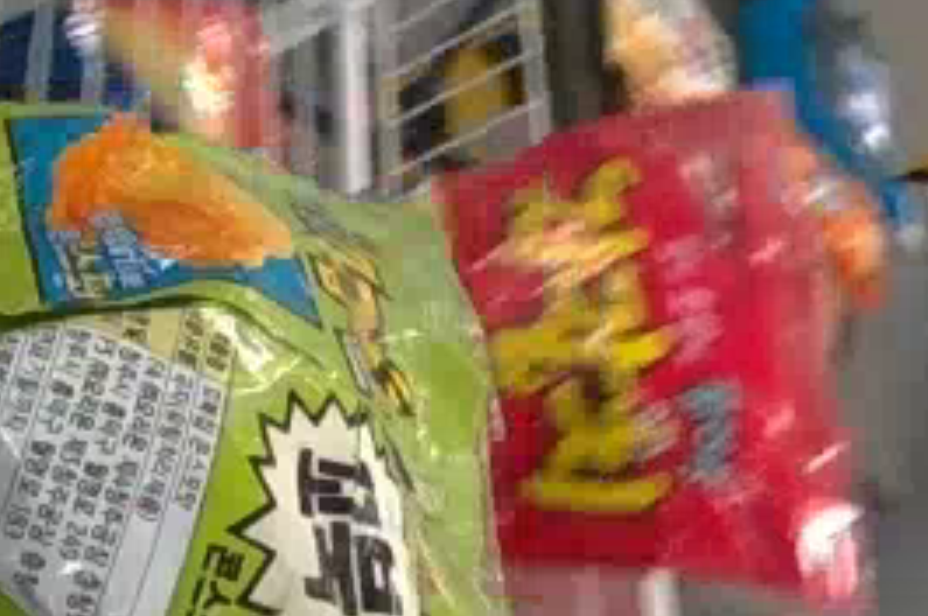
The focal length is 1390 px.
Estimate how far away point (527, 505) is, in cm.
43.2
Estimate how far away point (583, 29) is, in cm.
132.3
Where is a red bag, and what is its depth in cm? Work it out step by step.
Pixel: (639, 260)
Edges: (612, 120), (693, 575)
Size in pixels = √((693 − 612)² + (575 − 120)²) = 462 px
True size ≈ 15.4 cm
Distance from the camera = focal length × true size / size in pixels = 1390 × 15.4 / 462 = 46.3 cm
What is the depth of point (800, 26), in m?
1.674
